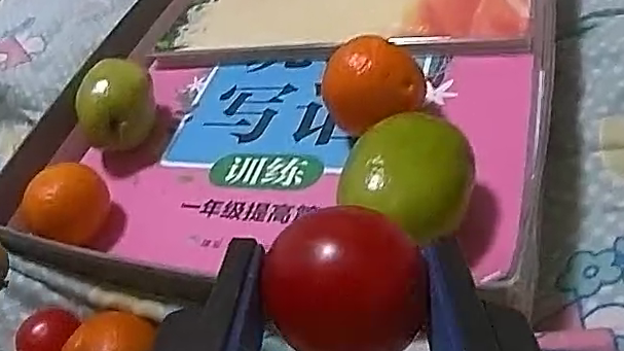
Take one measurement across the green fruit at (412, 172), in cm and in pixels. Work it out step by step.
Actual size ≈ 4.1 cm
Edge pixels: (354, 143), (469, 201)
Apparent size = √((469 - 354)² + (201 - 143)²) = 129 px
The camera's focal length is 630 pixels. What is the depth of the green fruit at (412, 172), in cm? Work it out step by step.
Distance from the camera = focal length × actual size / apparent size = 630 × 4.1 / 129 = 20.0 cm
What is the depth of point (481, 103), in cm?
25.5
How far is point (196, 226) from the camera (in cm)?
24.0
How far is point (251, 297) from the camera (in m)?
0.101
